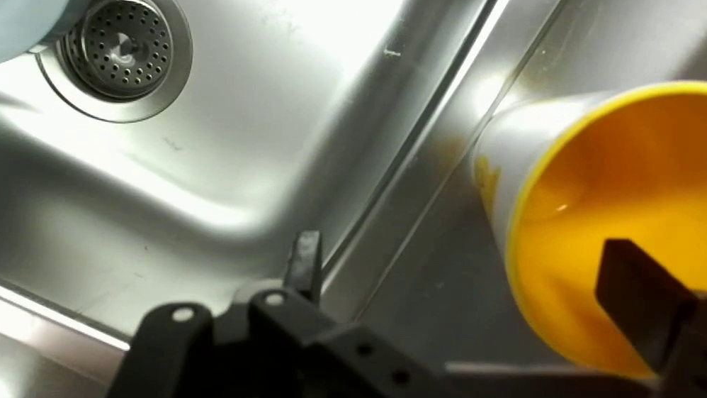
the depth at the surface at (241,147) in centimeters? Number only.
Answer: 41.5
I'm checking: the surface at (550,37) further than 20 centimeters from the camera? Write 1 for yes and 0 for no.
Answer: 1
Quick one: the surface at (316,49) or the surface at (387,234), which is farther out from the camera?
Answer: surface at (316,49)
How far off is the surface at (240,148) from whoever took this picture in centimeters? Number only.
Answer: 41.6
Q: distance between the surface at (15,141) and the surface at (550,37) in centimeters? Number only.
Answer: 39.7
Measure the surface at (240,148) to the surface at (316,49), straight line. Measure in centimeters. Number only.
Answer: 9.8
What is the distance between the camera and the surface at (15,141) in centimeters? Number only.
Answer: 41.1
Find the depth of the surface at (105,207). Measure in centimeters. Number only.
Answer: 40.8
